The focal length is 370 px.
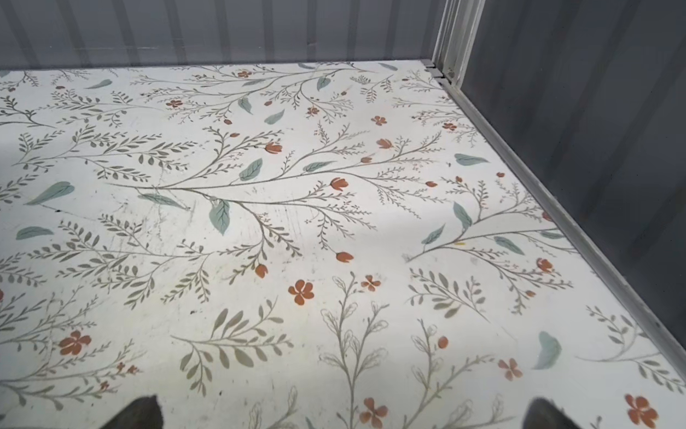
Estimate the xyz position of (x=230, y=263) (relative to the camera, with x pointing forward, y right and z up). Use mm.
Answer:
(247, -76, -31)

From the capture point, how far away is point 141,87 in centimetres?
39.5

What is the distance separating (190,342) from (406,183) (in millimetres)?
201

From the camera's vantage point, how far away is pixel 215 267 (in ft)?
0.802

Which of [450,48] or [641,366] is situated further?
[450,48]

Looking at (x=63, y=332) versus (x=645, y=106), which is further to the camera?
(x=645, y=106)

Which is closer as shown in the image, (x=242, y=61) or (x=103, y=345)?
(x=103, y=345)

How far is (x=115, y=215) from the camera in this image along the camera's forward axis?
26.9 cm

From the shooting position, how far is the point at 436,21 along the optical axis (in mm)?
514

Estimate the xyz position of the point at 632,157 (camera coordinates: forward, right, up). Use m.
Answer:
(0.302, 0.238, 0.044)

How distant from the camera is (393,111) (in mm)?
399

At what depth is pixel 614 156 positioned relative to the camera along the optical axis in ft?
1.039

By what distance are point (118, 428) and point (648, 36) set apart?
15.17 inches

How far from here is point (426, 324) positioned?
226 mm

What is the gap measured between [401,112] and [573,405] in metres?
0.288

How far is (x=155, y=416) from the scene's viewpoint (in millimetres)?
93

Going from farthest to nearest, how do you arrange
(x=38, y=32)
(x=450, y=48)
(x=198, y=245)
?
(x=450, y=48) > (x=38, y=32) > (x=198, y=245)

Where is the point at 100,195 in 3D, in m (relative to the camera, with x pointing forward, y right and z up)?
(0.282, -0.186, 0.014)

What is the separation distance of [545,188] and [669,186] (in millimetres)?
124

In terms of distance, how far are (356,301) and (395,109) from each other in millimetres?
237

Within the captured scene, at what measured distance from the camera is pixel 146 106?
1.218 feet

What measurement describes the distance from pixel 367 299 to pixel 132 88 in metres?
0.339

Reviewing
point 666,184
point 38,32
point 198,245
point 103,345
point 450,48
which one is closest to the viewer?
point 103,345
